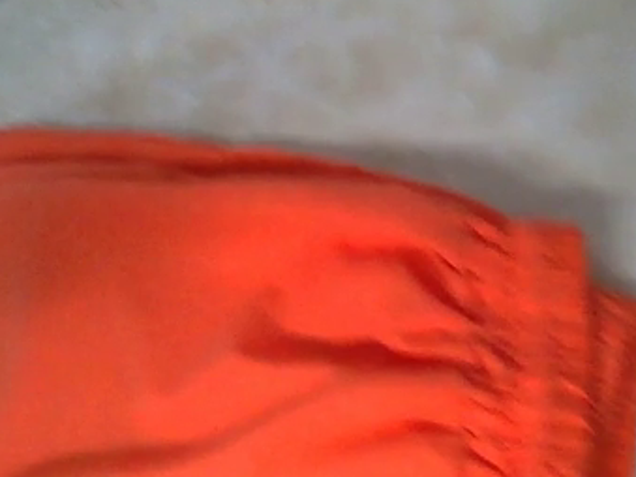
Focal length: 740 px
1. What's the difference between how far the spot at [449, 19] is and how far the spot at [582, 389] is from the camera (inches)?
4.8in
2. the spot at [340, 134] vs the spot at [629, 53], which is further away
the spot at [340, 134]
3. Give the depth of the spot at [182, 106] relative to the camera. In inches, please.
18.7in
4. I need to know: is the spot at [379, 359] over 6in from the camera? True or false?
true
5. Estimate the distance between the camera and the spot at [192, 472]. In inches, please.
12.2in
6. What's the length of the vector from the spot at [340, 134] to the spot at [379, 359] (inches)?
5.8in
